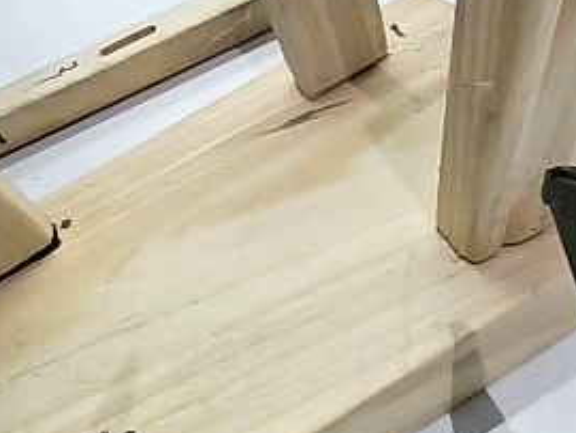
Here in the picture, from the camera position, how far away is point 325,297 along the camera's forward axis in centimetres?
18.3

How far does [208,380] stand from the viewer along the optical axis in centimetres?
17.6

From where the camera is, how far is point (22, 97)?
31.0 centimetres

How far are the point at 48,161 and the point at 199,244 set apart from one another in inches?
5.45

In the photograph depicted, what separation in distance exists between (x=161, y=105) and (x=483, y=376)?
198 millimetres

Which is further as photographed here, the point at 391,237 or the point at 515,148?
the point at 391,237

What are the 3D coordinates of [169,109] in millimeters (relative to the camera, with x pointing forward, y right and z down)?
(306, -57, -52)

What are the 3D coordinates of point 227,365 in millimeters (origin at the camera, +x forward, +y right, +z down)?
(178, -17, 40)

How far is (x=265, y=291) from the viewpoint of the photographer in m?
0.19

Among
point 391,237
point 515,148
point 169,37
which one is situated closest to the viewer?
point 515,148

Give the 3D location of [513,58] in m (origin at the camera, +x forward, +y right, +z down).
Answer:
(0.116, 0.040, -0.028)

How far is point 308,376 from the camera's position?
169 mm

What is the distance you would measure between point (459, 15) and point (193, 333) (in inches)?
4.46

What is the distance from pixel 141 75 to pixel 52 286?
136 millimetres

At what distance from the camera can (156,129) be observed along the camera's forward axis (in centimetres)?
29.9

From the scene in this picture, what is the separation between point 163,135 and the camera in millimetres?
253

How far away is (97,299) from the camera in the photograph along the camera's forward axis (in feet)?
0.68

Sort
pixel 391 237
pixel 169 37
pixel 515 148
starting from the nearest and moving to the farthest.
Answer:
pixel 515 148
pixel 391 237
pixel 169 37

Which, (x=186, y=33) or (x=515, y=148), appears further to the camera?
(x=186, y=33)

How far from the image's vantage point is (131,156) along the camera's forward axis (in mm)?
251

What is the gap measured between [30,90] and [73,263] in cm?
13.3
